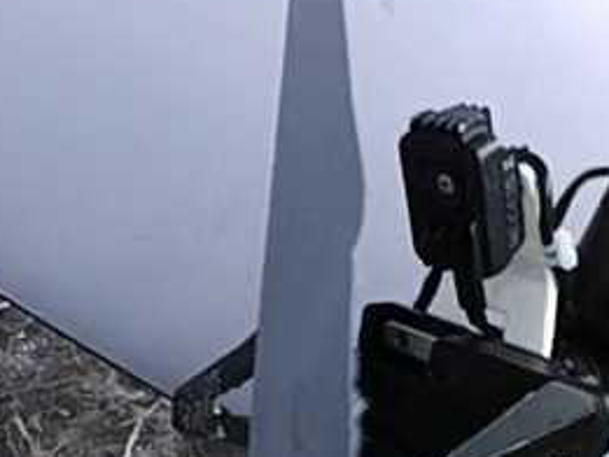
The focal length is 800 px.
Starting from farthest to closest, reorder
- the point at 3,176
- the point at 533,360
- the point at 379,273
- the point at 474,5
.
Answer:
the point at 3,176, the point at 379,273, the point at 474,5, the point at 533,360

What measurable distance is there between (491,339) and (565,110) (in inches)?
16.55

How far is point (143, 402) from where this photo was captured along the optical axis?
0.673 meters

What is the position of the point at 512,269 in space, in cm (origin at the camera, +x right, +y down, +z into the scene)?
(7.2, 1.3, 27.3)

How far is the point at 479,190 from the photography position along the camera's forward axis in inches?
9.86

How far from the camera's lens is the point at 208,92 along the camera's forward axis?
71.6 cm

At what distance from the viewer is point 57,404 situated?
1.995 ft

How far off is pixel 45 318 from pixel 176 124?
25.0cm

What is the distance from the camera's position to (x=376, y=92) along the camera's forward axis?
0.682 meters

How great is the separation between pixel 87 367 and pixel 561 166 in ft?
1.463

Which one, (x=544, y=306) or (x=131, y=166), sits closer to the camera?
(x=544, y=306)

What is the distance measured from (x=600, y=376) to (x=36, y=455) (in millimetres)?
403

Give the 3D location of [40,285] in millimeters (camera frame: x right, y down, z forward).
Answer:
(-271, 57, 792)

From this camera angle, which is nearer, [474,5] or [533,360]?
[533,360]

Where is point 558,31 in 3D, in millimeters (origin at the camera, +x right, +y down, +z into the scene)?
(213, -166, 637)

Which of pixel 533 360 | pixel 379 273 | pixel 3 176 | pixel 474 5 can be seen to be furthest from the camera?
pixel 3 176

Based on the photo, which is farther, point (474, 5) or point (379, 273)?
point (379, 273)

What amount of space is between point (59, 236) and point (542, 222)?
0.607 meters

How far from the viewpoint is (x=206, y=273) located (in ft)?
2.451

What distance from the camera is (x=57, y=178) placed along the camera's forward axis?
0.766 metres

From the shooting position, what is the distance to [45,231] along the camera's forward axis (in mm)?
779

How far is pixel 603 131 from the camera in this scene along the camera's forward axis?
64.4 centimetres

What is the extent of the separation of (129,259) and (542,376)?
0.575m
